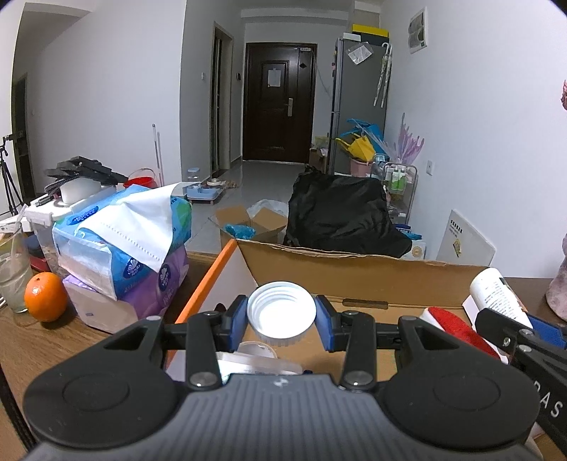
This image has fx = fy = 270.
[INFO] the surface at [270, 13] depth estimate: 10.1 feet
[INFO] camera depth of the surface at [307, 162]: 14.3 feet
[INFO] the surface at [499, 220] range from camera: 2.5 feet
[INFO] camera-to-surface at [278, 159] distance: 14.5 feet
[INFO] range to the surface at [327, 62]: 11.7 feet
